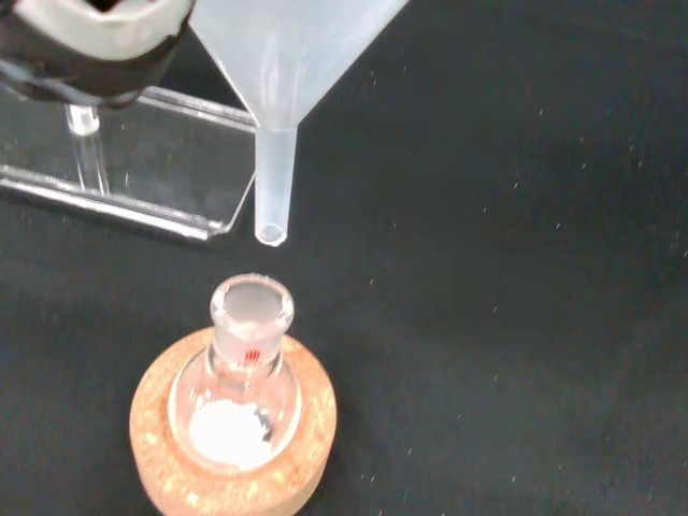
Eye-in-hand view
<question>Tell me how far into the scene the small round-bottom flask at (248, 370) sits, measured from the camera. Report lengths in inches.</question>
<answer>8.8 in.</answer>
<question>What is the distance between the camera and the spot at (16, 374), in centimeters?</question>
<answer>28.4 cm.</answer>
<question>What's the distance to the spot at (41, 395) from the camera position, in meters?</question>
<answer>0.280 m.</answer>
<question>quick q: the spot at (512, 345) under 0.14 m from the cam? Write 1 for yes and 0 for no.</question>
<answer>0</answer>
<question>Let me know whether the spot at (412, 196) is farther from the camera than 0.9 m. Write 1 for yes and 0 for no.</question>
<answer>0</answer>
